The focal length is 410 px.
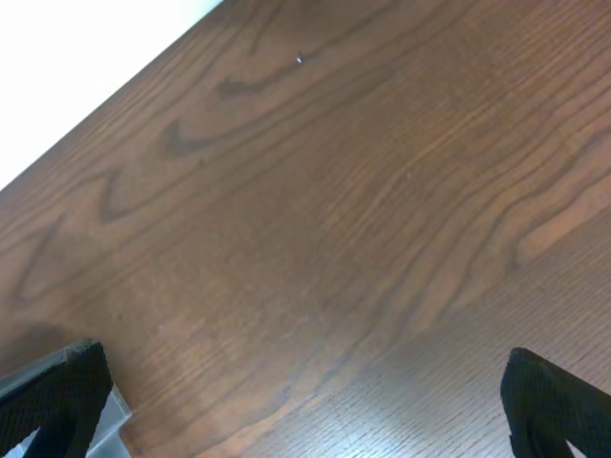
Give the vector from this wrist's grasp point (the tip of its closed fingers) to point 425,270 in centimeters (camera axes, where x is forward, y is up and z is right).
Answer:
(25.4, 0.0, 10.3)

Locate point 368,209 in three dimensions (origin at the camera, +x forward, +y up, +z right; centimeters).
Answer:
(35.9, 1.7, 5.4)

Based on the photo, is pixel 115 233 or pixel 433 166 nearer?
pixel 433 166

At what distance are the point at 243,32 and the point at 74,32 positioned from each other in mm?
150

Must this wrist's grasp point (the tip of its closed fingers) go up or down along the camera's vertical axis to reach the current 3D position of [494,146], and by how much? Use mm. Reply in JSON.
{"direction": "up", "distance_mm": 103}

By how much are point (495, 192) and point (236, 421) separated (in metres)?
0.302

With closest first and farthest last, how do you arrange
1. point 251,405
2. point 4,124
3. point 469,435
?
point 469,435 < point 251,405 < point 4,124

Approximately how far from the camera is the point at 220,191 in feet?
1.261

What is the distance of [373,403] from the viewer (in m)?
0.352

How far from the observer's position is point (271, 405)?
0.368m

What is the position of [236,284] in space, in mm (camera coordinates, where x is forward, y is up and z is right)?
(378, -51, -64)

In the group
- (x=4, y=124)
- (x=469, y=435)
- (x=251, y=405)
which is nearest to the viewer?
(x=469, y=435)

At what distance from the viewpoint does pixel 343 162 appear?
36.5 centimetres

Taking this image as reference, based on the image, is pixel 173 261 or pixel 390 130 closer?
pixel 390 130

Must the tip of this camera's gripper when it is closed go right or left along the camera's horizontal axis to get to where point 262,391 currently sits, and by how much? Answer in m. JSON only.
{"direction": "left", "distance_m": 0.037}

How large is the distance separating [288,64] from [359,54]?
0.213 feet

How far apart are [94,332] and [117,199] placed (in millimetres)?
134

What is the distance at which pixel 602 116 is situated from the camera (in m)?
0.329

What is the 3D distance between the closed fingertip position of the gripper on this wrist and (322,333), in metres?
0.274

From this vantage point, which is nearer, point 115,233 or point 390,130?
point 390,130

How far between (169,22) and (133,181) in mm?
156

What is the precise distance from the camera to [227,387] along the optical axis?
1.234 feet

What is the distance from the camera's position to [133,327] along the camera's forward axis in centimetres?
39.5

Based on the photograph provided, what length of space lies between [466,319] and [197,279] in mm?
239

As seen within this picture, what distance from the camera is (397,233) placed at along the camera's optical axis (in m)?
0.354

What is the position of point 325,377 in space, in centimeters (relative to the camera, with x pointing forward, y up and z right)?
(36.1, -12.9, 1.7)

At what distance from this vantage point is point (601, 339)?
0.324 metres
